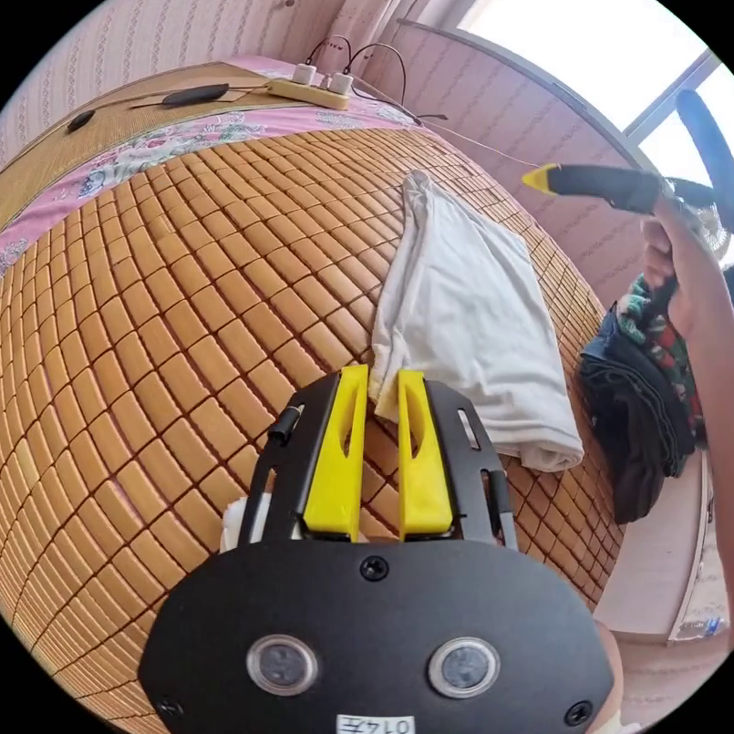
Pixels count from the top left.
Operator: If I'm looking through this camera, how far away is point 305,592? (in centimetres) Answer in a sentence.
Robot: From where the picture was taken, point 305,592 is about 4.0 cm away.
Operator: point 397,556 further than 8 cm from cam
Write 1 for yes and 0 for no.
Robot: 0
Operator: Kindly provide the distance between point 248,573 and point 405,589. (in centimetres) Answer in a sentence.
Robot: Point 405,589 lies at a distance from point 248,573 of about 3.4 cm.
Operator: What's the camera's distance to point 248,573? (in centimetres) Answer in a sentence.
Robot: Point 248,573 lies at roughly 4.3 cm from the camera.
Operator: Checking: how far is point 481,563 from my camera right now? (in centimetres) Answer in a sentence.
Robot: From the lens, point 481,563 is about 4.2 cm away.
